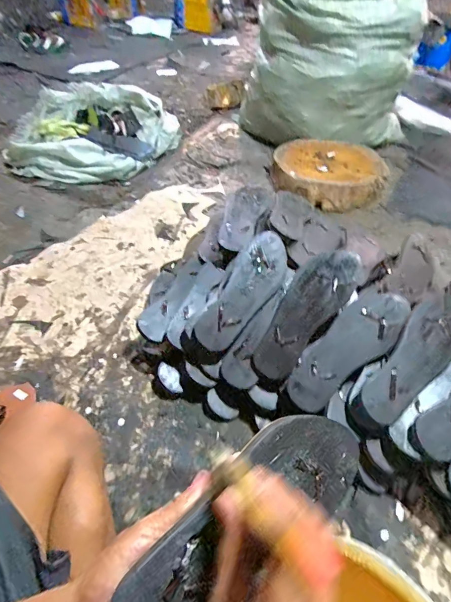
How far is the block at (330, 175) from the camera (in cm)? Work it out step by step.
Edge pixels: (271, 166), (387, 181)
Real size ≈ 38.6 cm
Size in the image = √((387 - 271)² + (181 - 166)²) = 117 px
Focal length ≈ 370 px
Distance = focal length · real size / size in the image = 370 · 38.6 / 117 = 122.1 cm
